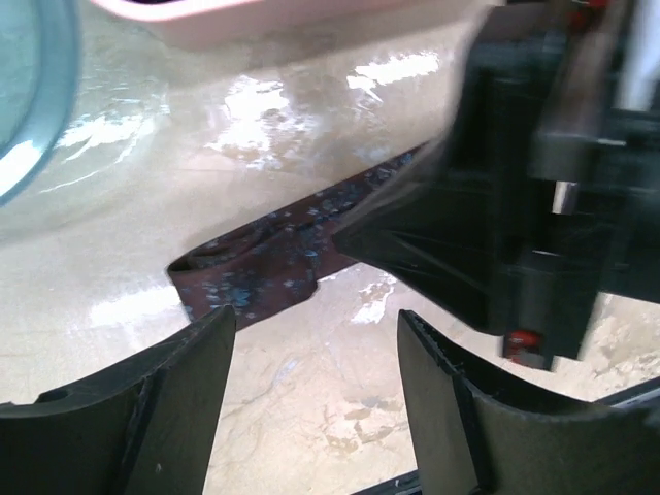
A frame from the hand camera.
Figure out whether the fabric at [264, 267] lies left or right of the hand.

left

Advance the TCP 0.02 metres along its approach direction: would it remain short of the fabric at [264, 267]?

Yes

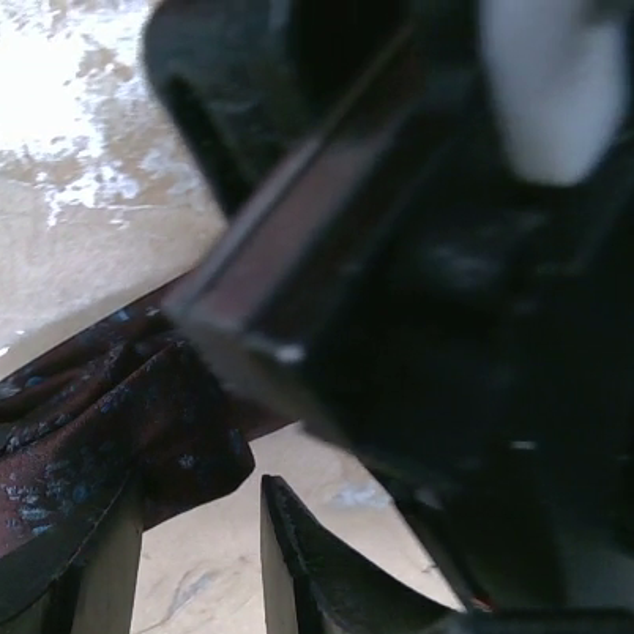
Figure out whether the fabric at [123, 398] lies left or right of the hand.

left

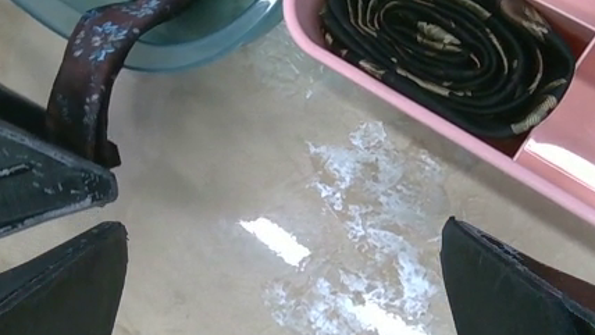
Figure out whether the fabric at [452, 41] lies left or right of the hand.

right

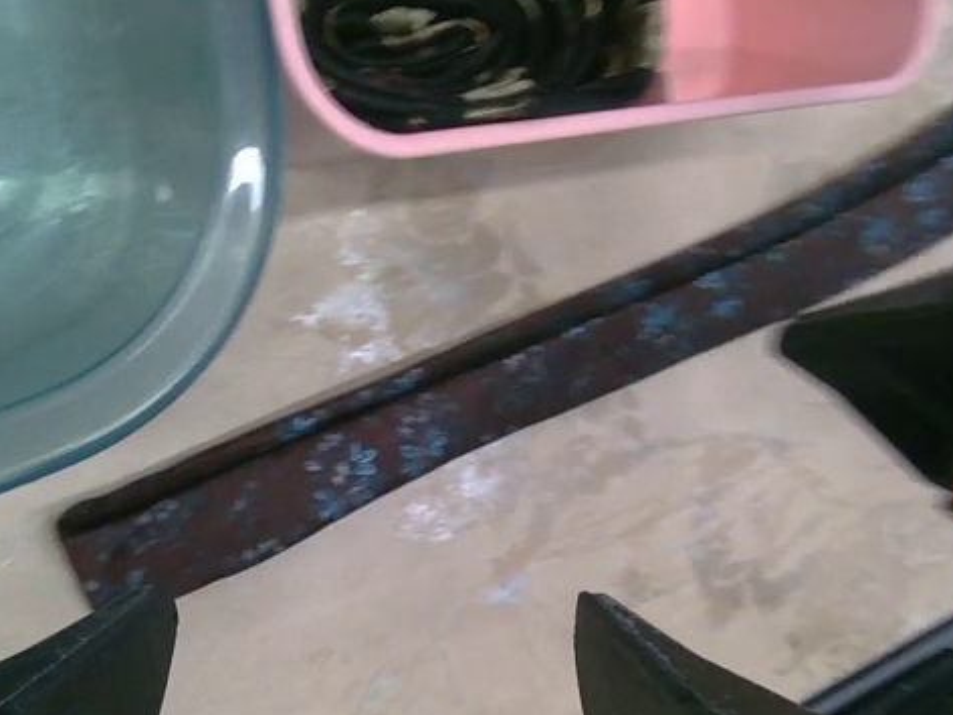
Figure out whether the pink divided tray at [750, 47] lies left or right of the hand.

right

